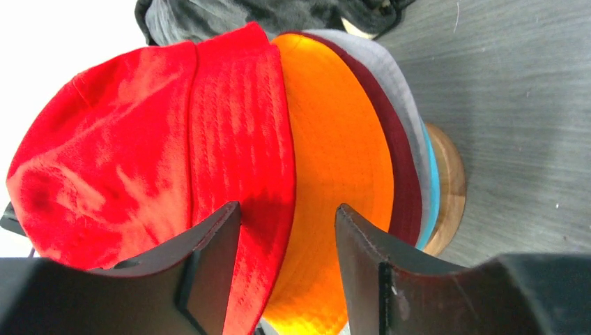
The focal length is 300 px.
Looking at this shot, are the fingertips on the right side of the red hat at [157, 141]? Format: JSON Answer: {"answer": true}
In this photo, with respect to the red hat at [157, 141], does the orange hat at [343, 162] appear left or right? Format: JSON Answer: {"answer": "right"}
